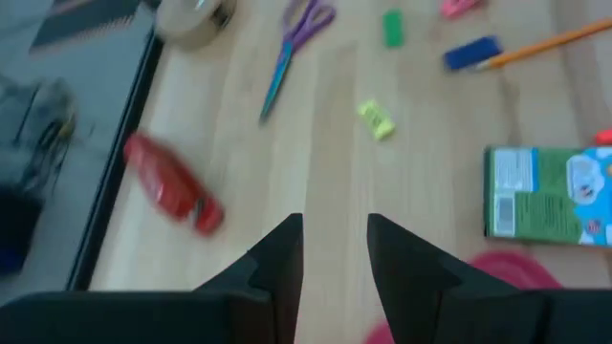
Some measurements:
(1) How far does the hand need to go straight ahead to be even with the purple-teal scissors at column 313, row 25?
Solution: About 13.4 in, forward only.
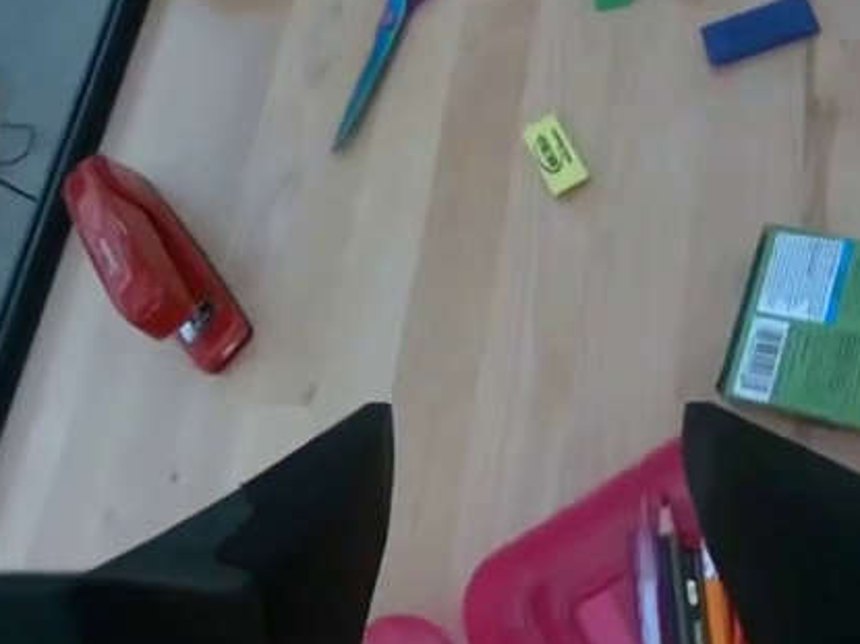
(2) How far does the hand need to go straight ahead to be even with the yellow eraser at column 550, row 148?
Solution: About 10.0 in, forward only.
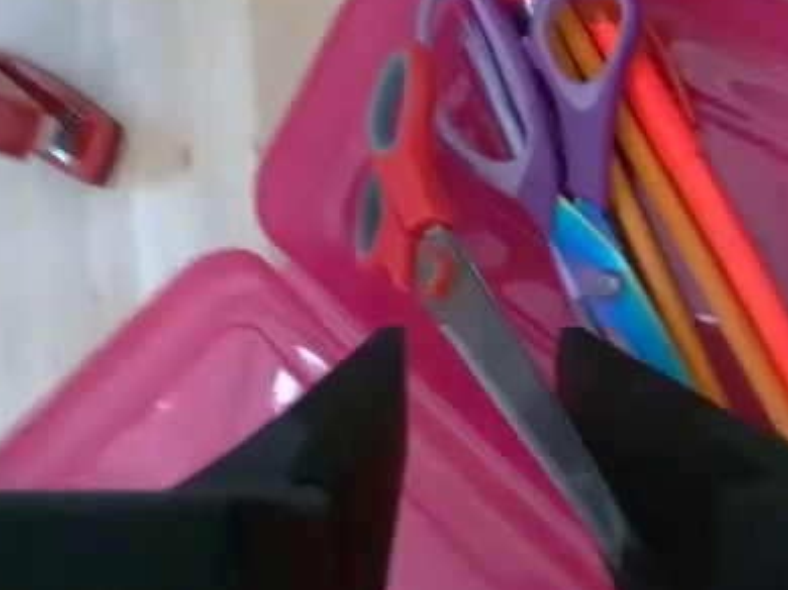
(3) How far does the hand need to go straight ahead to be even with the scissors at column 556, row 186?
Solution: About 3.7 in, forward only.
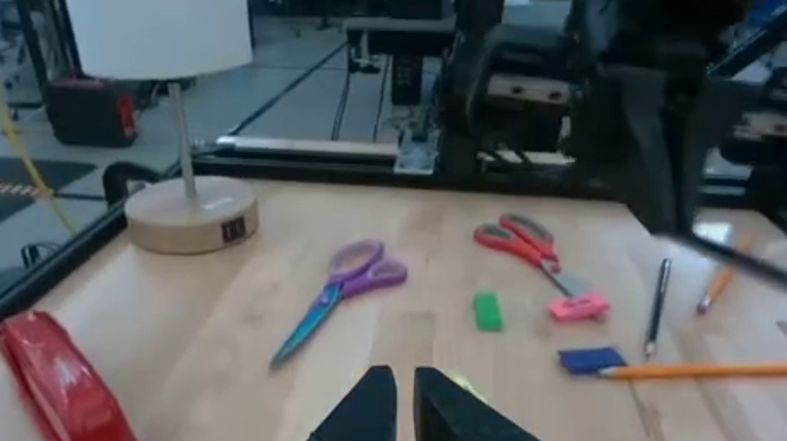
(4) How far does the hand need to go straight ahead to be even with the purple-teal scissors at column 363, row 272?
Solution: About 15.6 in, forward only.
